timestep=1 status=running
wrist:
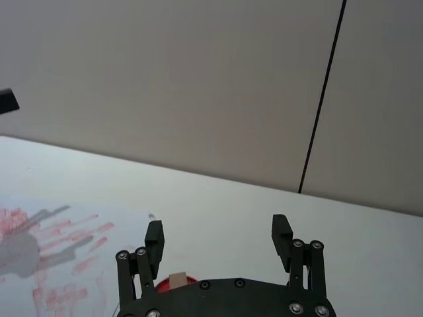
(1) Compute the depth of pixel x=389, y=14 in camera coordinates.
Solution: 29 centimetres, roughly.
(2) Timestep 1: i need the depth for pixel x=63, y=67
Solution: Close to 48 centimetres.
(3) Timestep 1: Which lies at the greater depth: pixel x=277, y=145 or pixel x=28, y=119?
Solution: My answer is pixel x=28, y=119.
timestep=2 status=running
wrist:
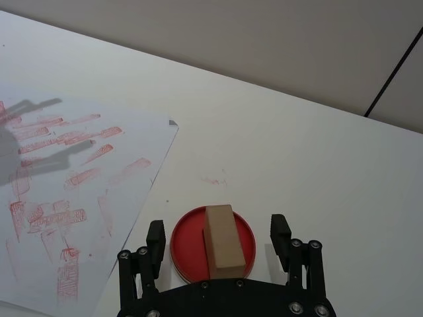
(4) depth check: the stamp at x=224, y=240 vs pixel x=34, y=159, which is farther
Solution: Pixel x=34, y=159 sits farther back.
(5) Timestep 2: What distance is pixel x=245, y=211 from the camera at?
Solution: It's 23 centimetres away.
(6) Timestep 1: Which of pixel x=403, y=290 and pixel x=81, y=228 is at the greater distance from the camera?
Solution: Pixel x=81, y=228 is further.
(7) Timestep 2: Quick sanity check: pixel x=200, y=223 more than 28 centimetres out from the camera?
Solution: No
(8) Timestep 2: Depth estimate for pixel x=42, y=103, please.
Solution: 30 centimetres or so.
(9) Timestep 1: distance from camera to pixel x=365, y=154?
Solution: The camera is 39 centimetres from pixel x=365, y=154.
